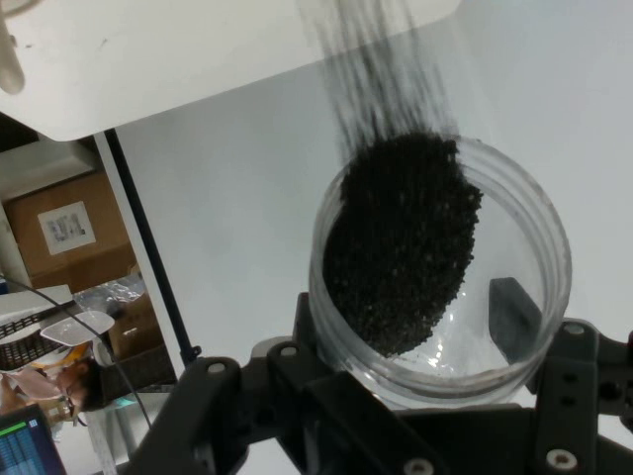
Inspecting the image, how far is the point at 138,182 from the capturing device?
3.707 ft

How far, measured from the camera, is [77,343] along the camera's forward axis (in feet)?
5.705

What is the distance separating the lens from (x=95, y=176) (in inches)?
53.34

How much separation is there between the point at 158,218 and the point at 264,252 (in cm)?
21.1

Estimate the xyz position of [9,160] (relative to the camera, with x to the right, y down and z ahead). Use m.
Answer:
(-0.608, -0.151, 1.192)

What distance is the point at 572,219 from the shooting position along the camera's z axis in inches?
42.54

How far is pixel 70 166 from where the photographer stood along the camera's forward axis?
49.76 inches

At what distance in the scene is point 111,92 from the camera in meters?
0.718

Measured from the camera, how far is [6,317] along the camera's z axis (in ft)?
3.225

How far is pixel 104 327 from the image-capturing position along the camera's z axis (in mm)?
1710

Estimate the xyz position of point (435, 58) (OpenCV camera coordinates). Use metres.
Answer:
(0.214, -0.325, 1.093)

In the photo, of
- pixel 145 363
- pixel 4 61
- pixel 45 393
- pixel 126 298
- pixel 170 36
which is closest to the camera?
pixel 4 61

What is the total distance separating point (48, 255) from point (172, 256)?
38.2cm

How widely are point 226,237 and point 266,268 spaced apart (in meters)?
0.095

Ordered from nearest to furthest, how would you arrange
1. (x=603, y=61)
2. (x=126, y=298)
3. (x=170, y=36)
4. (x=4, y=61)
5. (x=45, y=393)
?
1. (x=4, y=61)
2. (x=170, y=36)
3. (x=603, y=61)
4. (x=126, y=298)
5. (x=45, y=393)

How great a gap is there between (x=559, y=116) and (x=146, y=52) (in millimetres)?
729

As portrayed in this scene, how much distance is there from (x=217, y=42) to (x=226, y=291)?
56.0cm

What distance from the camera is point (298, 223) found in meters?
1.116

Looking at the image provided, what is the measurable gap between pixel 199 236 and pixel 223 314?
0.155m

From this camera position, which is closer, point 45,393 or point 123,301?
point 123,301

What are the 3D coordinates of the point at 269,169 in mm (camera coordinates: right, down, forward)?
(-90, -126, 1113)

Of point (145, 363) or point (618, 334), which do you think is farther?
point (145, 363)

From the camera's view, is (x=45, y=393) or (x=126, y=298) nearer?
(x=126, y=298)
